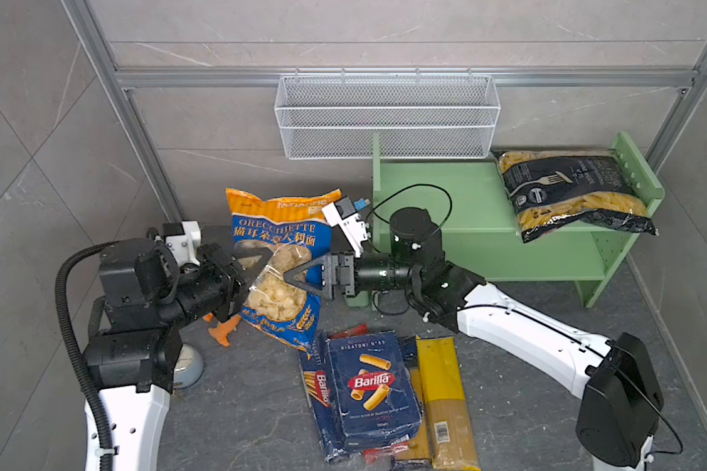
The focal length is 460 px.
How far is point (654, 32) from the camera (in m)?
0.89
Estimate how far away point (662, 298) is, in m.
1.11
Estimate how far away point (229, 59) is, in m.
0.92
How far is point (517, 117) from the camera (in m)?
1.02
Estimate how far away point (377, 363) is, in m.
0.88
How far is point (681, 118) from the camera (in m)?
0.99
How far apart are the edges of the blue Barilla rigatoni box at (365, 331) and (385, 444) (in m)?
0.21
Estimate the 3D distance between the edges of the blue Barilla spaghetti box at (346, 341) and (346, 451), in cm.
20.0
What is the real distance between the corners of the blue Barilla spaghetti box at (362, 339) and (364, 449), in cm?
20.3
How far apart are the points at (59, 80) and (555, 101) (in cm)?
97.3
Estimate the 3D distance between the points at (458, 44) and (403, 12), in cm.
12.9
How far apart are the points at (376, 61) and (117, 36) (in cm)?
50.4
